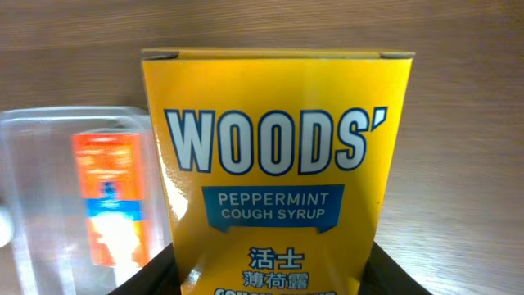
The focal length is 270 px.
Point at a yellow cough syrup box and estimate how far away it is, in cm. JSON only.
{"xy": [275, 119], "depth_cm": 5.7}
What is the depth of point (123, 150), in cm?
25.6
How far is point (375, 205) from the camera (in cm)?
6.6
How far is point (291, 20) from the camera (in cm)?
25.0
